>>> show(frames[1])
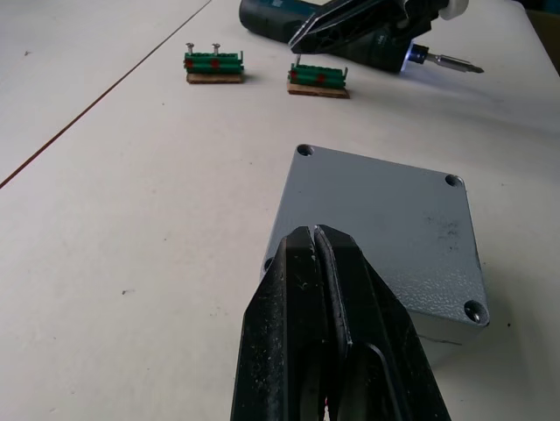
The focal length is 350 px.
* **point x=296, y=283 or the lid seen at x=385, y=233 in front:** point x=296, y=283
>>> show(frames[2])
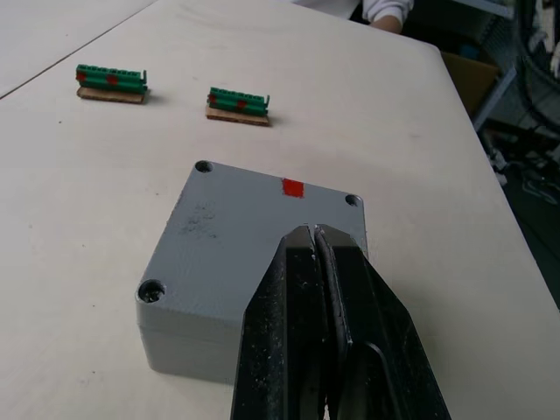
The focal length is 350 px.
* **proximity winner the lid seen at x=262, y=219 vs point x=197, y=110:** lid seen at x=262, y=219
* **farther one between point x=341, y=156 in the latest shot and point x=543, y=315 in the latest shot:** point x=341, y=156 in the latest shot
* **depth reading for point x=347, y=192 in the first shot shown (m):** 0.141
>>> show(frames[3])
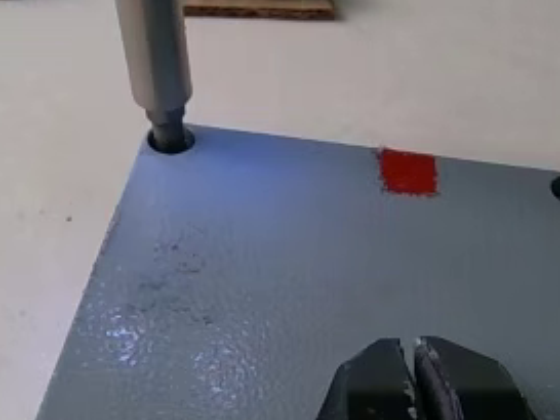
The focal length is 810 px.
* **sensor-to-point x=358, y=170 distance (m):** 0.130
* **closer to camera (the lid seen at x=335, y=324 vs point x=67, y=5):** lid seen at x=335, y=324
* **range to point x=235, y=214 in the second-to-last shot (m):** 0.129
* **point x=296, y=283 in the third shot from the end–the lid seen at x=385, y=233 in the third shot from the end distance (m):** 0.072
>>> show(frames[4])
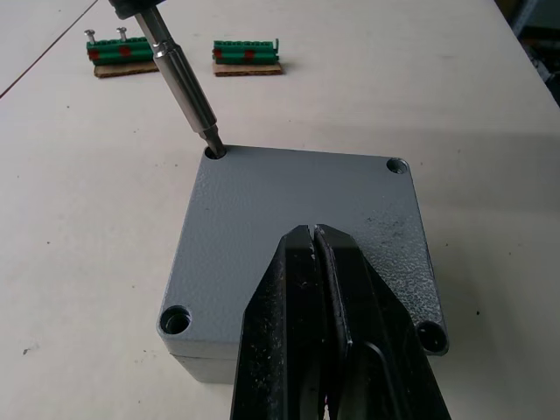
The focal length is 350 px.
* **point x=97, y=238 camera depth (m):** 0.164
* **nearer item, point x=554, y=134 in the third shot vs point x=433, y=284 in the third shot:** point x=433, y=284 in the third shot
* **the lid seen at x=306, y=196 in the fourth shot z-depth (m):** 0.115
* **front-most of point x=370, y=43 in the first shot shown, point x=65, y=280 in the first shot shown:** point x=65, y=280 in the first shot shown
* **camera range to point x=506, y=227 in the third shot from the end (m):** 0.245
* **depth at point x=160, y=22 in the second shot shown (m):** 0.356
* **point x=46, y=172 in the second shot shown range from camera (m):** 0.190
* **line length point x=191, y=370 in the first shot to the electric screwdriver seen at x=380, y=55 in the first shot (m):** 0.288
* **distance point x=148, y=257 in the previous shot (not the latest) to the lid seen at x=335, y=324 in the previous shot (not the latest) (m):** 0.028
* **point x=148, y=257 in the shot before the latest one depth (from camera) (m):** 0.115
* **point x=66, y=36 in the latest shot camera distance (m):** 0.269
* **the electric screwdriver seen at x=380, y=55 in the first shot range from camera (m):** 0.302
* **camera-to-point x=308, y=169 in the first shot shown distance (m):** 0.149
